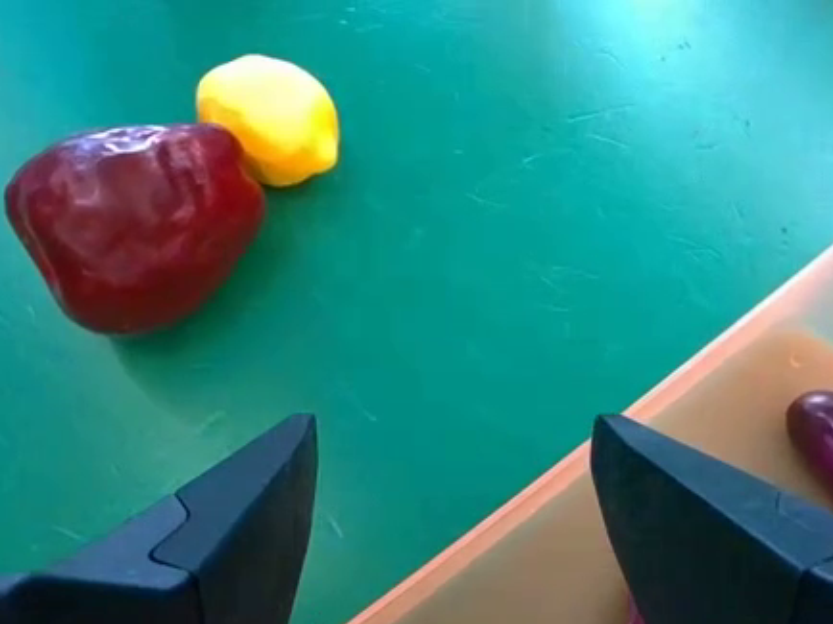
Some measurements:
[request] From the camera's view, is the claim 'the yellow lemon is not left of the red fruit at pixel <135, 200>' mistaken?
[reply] No.
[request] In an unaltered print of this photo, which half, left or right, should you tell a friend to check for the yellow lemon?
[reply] Left.
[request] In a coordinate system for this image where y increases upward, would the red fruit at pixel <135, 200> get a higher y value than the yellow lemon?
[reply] No.
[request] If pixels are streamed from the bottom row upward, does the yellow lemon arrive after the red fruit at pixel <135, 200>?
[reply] Yes.
